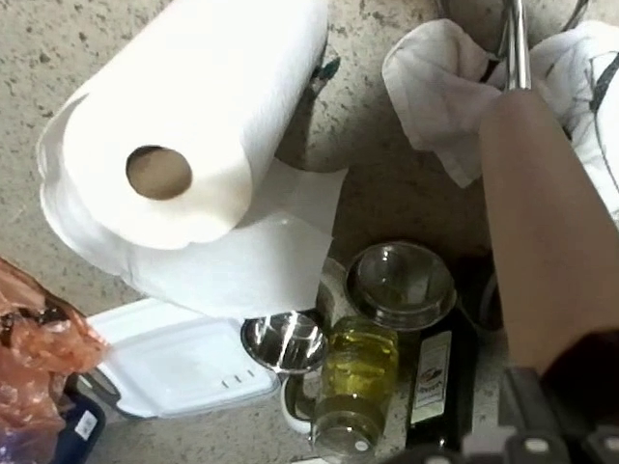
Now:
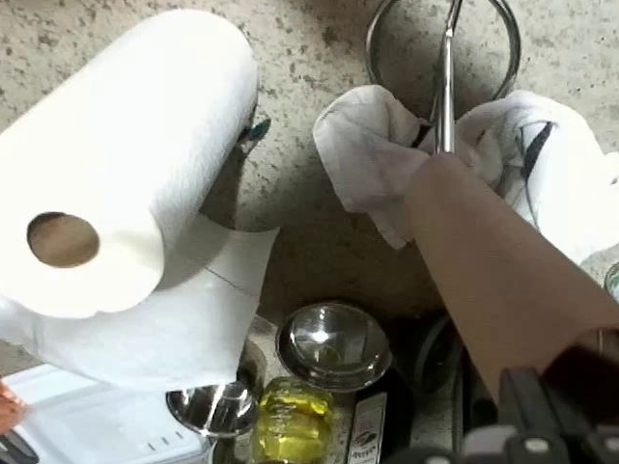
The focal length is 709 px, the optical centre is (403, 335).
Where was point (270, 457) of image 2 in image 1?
[340, 392]
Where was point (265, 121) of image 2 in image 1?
[334, 60]
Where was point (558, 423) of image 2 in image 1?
on the gripper
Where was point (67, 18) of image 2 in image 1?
out of view
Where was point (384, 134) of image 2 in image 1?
[453, 70]
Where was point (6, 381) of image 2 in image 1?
[90, 321]
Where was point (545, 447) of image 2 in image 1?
on the gripper
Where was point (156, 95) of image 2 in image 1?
[238, 33]
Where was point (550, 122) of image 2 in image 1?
out of view
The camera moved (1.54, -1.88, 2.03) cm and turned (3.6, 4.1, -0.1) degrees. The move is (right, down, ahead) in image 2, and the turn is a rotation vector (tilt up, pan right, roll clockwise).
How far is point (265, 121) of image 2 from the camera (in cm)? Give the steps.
Same point in image 1: (334, 60)
Lens distortion: small
With the camera's turn undone = (334, 60) rotated by (-3.6, -4.1, 0.1) degrees = (285, 108)
Parallax in x = 285 − 265 = 20 px
Pixels from centre = 285 − 403 = -118 px
Depth = (focal length × move right − pixels from centre × move ahead) / parallax = (709 × 1.54 − (-118) × 2.03) / 20 = (1091.86 − (-239.54)) / 20 = 1331.4 / 20 = 66.6 cm
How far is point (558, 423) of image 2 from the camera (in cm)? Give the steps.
Same point in image 1: it moves with the camera, so can't triangulate
Depth by eye ≈ 14.0 cm
